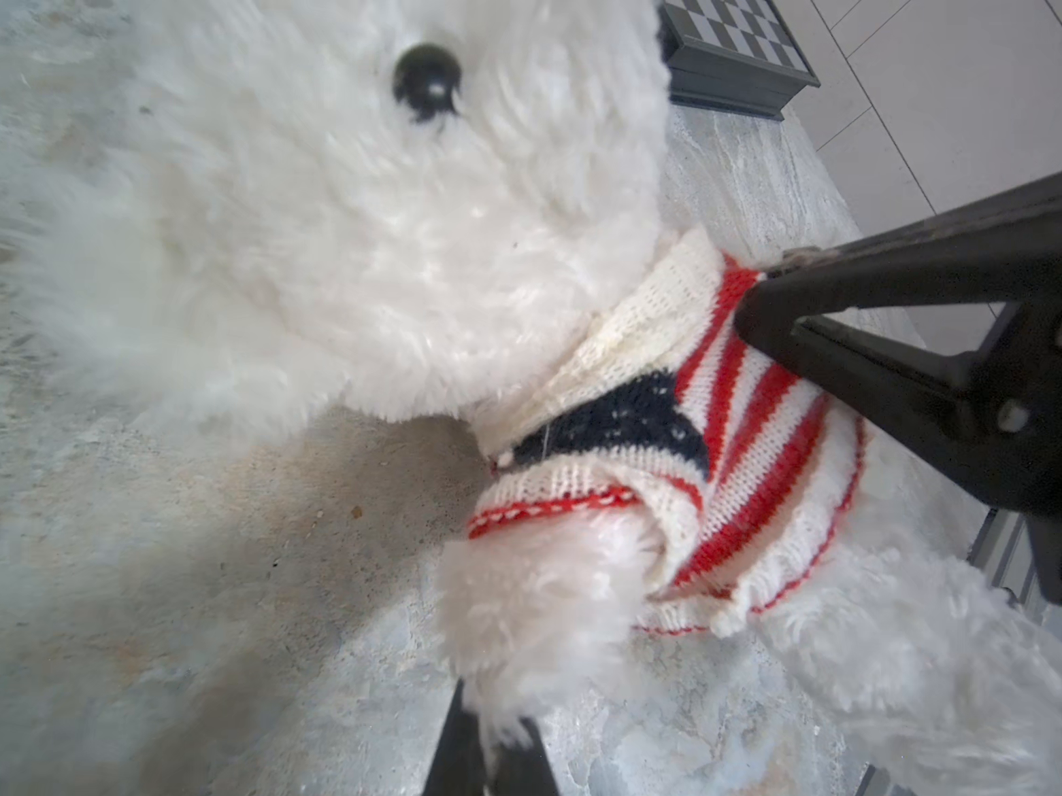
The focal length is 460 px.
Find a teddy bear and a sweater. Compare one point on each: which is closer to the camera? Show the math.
Teddy bear: at (362, 222), depth ≈ 8.2 cm
Sweater: at (671, 423), depth ≈ 10.6 cm
Depths: 8.2 < 10.6
Answer: teddy bear
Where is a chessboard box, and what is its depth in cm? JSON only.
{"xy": [721, 80], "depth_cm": 38.2}
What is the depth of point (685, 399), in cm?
11.7
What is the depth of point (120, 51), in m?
0.166
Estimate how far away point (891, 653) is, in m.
0.133
